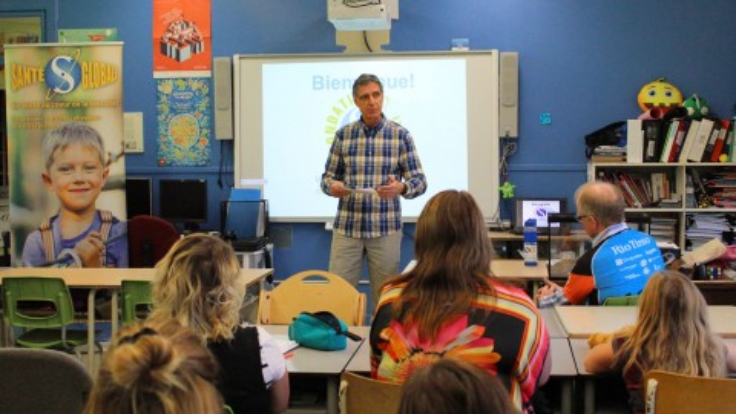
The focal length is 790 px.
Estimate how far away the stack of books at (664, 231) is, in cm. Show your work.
Edge pixels: (648, 230), (677, 230)
True span ≈ 23.4 cm
Span in pixels = 677 − 648 = 29 px
Depth = focal length × true span / span in pixels = 790 × 23.4 / 29 = 637.4 cm
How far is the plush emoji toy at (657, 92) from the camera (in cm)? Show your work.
Edge pixels: (636, 101), (682, 93)
True span ≈ 38.7 cm
Span in pixels = √((682 − 636)² + (101 − 93)²) = 47 px
Depth = focal length × true span / span in pixels = 790 × 38.7 / 47 = 650.5 cm
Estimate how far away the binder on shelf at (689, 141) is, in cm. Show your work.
Edge pixels: (697, 120), (681, 162)
True span ≈ 36.3 cm
Span in pixels = √((697 − 681)² + (162 − 120)²) = 45 px
Depth = focal length × true span / span in pixels = 790 × 36.3 / 45 = 637.3 cm
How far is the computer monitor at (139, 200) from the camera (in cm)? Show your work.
Edge pixels: (138, 177), (139, 215)
True span ≈ 33.5 cm
Span in pixels = √((139 − 138)² + (215 − 177)²) = 38 px
Depth = focal length × true span / span in pixels = 790 × 33.5 / 38 = 696.4 cm
